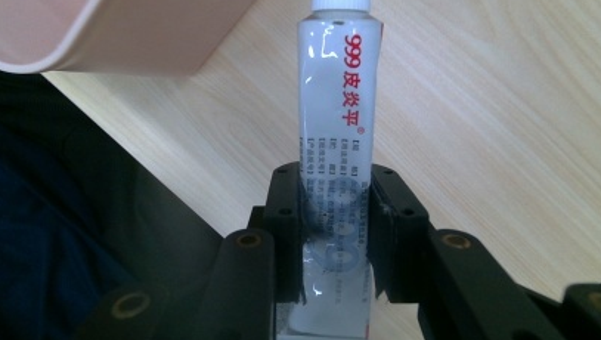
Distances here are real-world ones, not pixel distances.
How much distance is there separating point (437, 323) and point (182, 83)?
22.4cm

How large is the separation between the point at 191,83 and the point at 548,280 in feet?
0.99

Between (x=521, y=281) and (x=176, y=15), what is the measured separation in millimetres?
290

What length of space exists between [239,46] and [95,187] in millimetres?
216

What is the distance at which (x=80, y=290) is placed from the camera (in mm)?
314

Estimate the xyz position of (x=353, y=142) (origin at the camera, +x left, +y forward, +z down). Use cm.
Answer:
(-1.5, 8.8, -0.8)

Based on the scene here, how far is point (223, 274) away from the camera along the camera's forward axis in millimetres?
61

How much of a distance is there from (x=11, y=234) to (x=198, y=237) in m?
0.16

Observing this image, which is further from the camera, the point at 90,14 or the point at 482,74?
the point at 482,74

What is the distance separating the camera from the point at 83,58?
12.1cm

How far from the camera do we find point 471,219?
233mm

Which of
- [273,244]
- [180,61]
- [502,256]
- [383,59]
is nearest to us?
[273,244]

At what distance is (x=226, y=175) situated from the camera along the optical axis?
247 mm

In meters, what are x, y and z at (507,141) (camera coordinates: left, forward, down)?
(-0.142, 0.217, -0.020)

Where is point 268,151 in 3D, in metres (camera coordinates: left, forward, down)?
(0.024, 0.238, -0.014)

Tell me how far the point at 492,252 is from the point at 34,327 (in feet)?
1.35

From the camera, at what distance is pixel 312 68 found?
8.4 cm

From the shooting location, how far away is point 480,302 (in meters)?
0.05

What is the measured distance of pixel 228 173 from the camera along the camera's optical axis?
24.6 cm

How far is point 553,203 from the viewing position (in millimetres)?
223

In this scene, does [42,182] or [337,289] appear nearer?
[337,289]

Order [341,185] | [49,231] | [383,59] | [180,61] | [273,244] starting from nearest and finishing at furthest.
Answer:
[273,244], [341,185], [180,61], [383,59], [49,231]

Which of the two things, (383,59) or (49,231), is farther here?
(49,231)
